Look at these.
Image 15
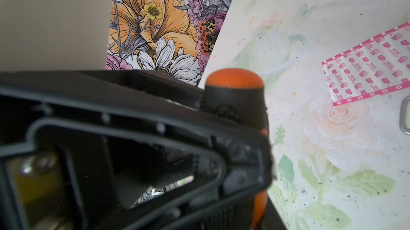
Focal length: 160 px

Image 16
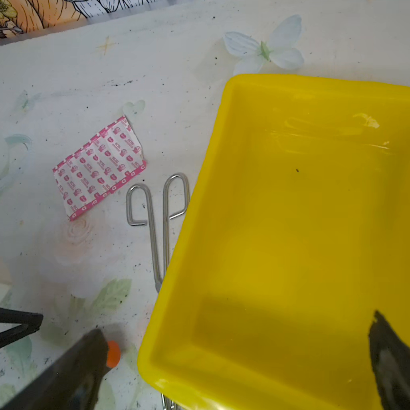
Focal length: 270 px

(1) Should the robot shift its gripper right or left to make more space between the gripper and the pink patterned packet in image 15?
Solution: left
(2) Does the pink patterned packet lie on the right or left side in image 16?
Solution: left
